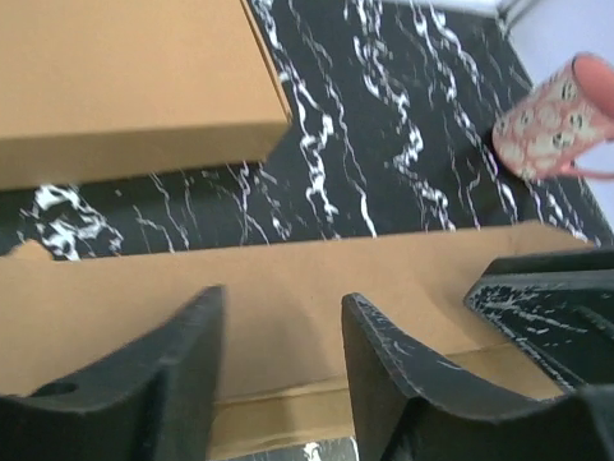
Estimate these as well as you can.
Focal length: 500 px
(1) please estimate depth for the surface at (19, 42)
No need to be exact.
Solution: About 32 cm from the camera.
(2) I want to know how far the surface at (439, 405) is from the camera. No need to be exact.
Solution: Approximately 7 cm.
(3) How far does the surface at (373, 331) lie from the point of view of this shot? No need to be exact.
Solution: Close to 11 cm.
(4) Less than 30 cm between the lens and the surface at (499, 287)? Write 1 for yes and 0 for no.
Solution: 1
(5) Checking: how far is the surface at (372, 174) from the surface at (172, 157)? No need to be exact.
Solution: That's roughly 20 cm.
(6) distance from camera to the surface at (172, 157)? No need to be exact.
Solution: 38 cm or so.
